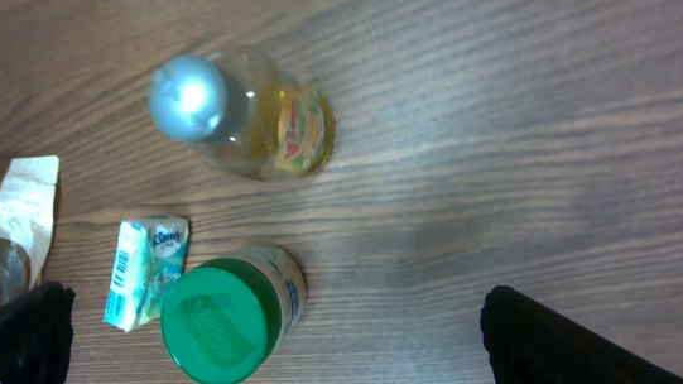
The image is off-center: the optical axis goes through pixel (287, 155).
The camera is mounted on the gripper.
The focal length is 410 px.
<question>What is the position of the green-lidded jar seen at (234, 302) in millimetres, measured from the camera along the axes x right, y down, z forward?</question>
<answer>-29, 80, 221</answer>
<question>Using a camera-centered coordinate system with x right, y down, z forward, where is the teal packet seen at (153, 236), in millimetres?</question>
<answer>-93, 57, 283</answer>
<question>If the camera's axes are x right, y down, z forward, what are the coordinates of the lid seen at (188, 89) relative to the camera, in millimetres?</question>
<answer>-34, -22, 140</answer>
